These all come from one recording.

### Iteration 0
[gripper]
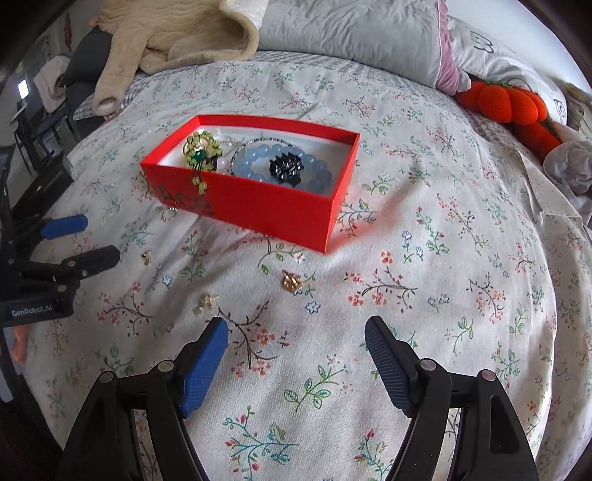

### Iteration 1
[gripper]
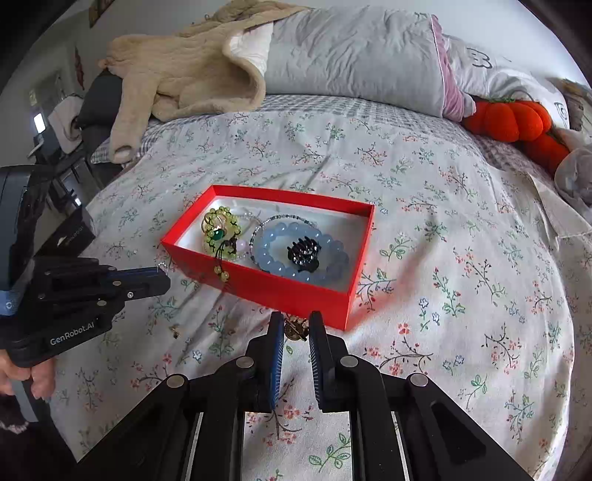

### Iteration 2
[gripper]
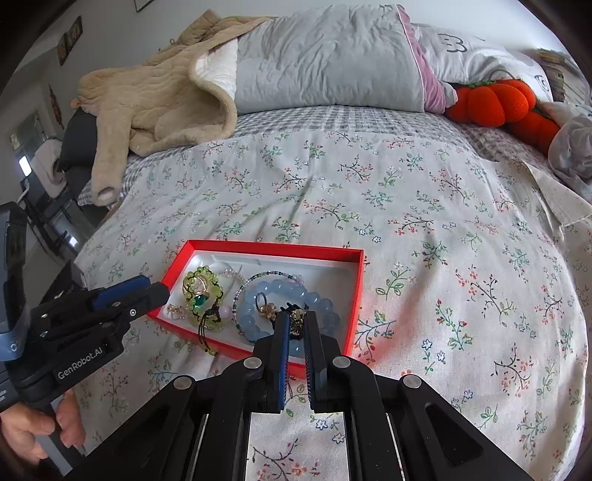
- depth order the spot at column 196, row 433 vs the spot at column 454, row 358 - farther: the spot at column 454, row 358
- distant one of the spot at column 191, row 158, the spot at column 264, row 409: the spot at column 191, row 158
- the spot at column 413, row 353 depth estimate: 15.7 centimeters
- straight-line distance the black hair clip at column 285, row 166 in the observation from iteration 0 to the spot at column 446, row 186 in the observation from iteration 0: 20.1 centimeters
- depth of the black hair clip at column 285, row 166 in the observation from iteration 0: 15.1 centimeters
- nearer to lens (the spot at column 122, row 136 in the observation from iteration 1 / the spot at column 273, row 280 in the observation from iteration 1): the spot at column 273, row 280 in the observation from iteration 1
